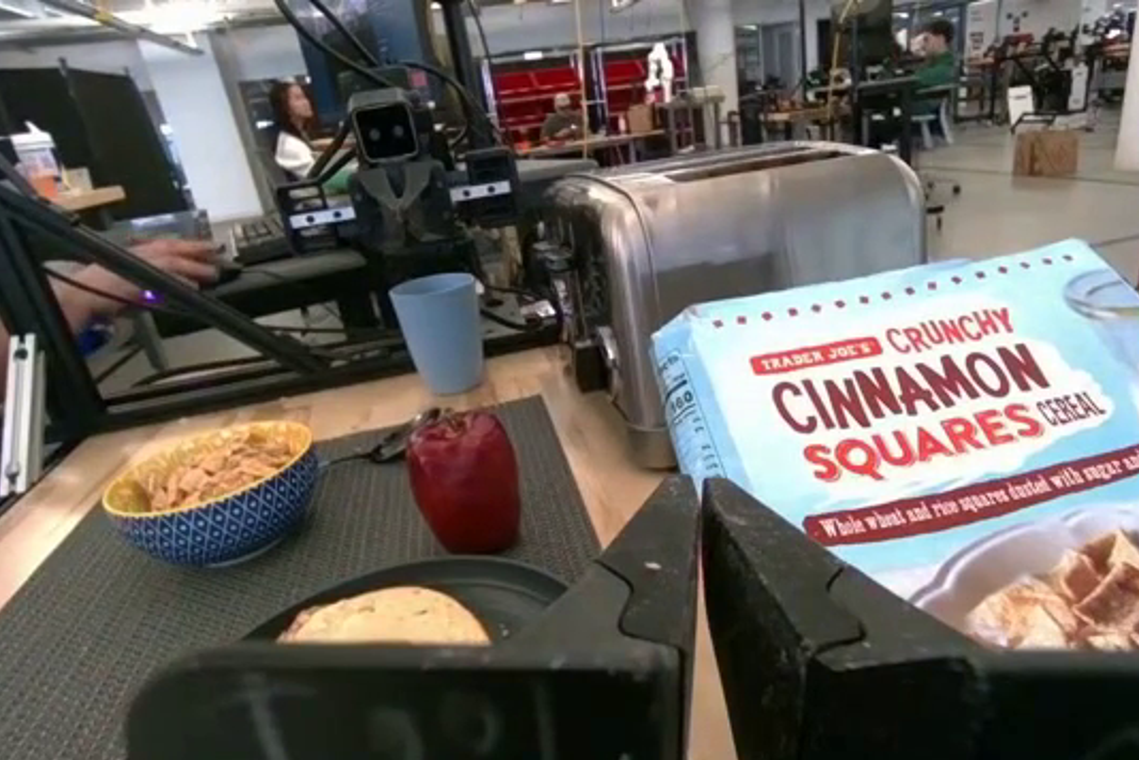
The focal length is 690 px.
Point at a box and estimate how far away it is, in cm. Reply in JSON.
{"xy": [1044, 148], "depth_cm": 460.9}
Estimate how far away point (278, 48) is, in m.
3.63
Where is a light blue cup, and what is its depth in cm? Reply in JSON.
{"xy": [438, 297], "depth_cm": 61.4}
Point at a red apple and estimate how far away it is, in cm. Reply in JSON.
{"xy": [461, 455], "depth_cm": 37.5}
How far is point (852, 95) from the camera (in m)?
3.97
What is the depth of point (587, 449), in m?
0.52
